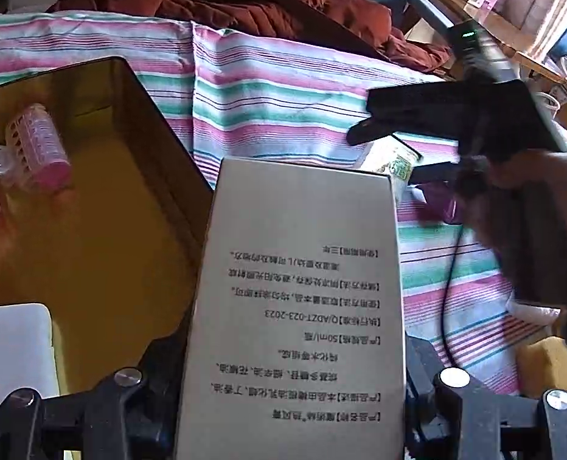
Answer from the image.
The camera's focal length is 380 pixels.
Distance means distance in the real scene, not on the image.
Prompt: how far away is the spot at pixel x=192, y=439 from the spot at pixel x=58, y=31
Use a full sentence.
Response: The estimated distance from the spot at pixel x=192, y=439 to the spot at pixel x=58, y=31 is 17.4 inches.

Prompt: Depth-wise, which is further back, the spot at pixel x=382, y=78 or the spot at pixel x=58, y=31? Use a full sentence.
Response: Given the spot at pixel x=382, y=78 and the spot at pixel x=58, y=31, the farther one from the lens is the spot at pixel x=382, y=78.

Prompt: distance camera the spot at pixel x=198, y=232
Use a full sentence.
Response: Seen from the camera, the spot at pixel x=198, y=232 lies at a depth of 9.4 inches.

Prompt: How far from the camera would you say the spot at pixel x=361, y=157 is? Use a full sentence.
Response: The camera is separated from the spot at pixel x=361, y=157 by 13.7 inches.

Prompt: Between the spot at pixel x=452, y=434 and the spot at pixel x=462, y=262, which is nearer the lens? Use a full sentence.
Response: In the depth comparison of the spot at pixel x=462, y=262 and the spot at pixel x=452, y=434, the closer one is the spot at pixel x=452, y=434.

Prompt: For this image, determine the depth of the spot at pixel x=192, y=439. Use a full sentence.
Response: The spot at pixel x=192, y=439 is at a depth of 2.8 inches.

